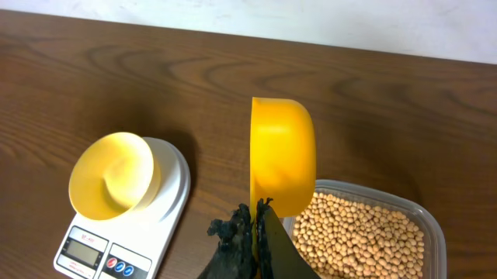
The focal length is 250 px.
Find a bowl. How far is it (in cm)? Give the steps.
Pixel: (114, 180)
Opposite edges: (69, 190), (155, 161)
Apparent size = √((155 − 69)² + (190 − 161)²) = 91 px
Physical size ≈ 12.2 cm
Distance from the camera = focal length × physical size / apparent size = 250 × 12.2 / 91 = 33.5 cm
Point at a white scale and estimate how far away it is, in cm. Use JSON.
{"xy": [111, 249], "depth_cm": 34.7}
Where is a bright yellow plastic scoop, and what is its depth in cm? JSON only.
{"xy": [273, 134], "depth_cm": 11.2}
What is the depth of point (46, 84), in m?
0.530
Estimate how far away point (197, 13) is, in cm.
49.0
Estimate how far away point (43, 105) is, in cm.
50.6
